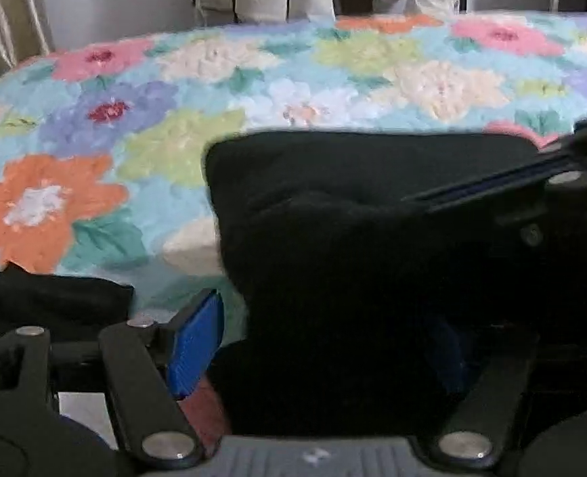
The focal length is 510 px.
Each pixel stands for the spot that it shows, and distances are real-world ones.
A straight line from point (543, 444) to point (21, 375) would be 81 millimeters long.
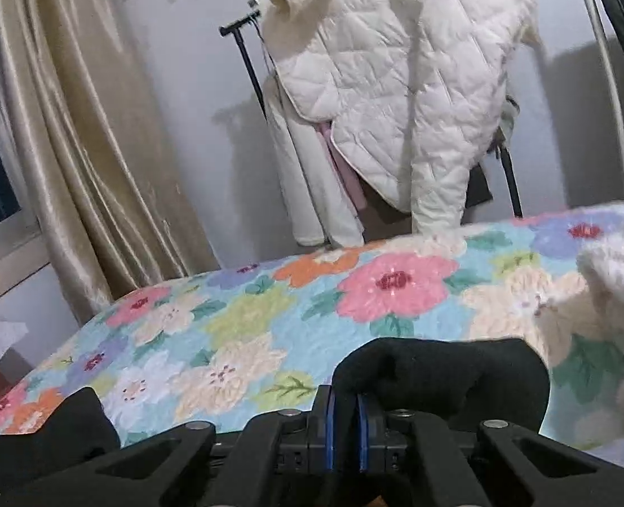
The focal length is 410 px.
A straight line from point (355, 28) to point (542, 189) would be 669 millimeters long.
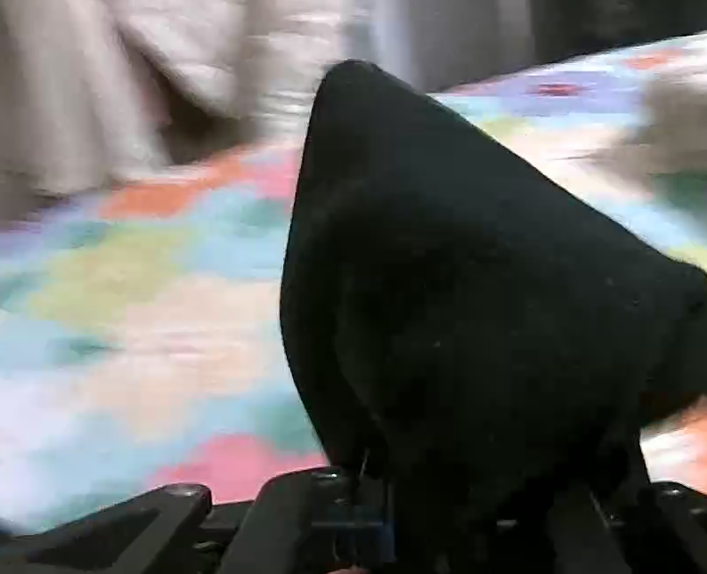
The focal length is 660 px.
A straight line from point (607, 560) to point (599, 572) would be 3 millimeters long.
